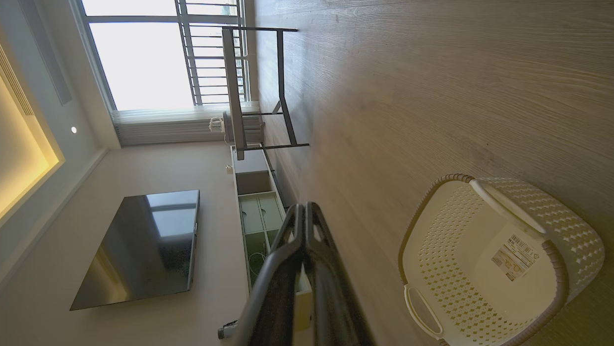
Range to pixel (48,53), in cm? 254.2 cm.
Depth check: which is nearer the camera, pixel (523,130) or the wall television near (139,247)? Pixel (523,130).
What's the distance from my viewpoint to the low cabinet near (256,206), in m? 1.979 m.
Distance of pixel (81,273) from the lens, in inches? 71.0 in.
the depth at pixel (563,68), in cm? 35.4 cm.
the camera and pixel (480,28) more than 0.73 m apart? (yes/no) No.
